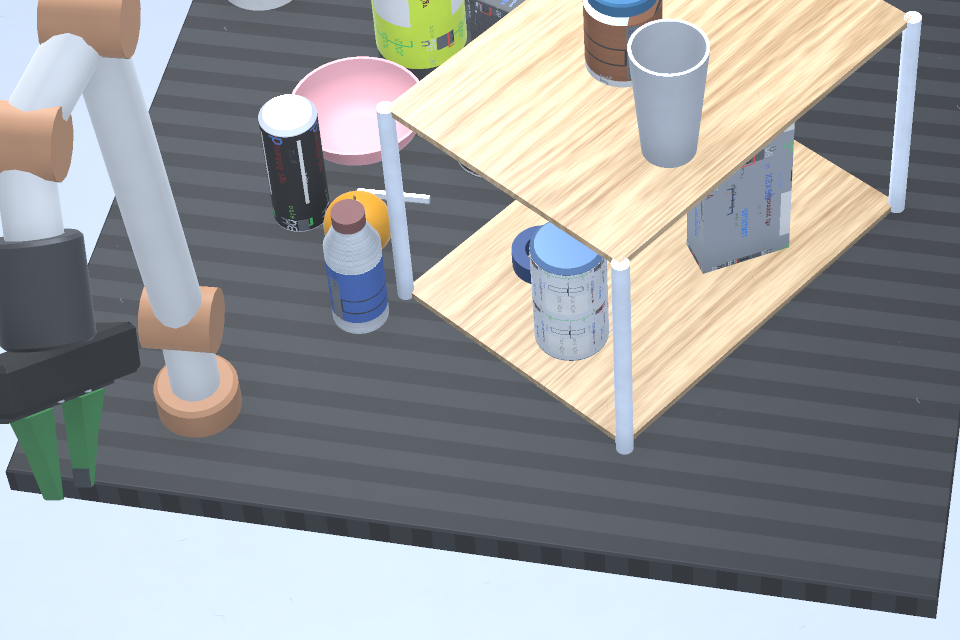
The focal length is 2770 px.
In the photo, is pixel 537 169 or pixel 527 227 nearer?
pixel 537 169

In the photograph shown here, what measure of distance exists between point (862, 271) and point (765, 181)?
0.454 ft

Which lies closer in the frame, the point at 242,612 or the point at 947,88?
the point at 947,88

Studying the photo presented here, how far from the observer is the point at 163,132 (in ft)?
8.720

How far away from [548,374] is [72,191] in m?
1.637

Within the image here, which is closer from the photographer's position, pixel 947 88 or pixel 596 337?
pixel 596 337

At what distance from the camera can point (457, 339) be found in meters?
2.469

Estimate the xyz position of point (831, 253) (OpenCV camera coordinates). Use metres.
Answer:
(0.318, -0.060, 2.502)

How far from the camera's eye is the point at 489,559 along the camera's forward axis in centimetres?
346.6

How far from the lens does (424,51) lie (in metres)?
2.621

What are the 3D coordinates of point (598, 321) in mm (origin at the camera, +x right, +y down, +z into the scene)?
(103, 1, 2407)

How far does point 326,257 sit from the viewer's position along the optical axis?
95.30 inches

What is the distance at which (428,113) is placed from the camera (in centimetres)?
231.9

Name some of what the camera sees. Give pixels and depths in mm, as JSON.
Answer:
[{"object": "cup", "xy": [668, 88], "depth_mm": 2182}, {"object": "can", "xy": [294, 162], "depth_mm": 2489}]

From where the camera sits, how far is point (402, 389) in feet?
7.990

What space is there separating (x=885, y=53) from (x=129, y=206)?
853 mm

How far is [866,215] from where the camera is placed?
2530 millimetres

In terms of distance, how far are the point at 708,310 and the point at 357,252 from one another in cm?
32.0
